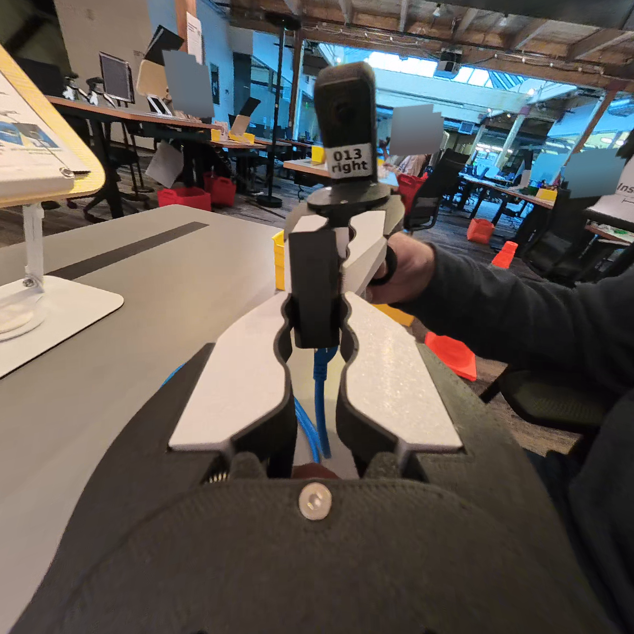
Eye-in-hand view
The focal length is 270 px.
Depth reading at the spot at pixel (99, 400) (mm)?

276

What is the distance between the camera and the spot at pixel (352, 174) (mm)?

244

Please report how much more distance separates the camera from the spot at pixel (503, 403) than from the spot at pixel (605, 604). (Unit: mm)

1198

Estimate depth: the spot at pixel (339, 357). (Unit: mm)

390

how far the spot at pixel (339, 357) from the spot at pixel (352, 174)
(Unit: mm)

239

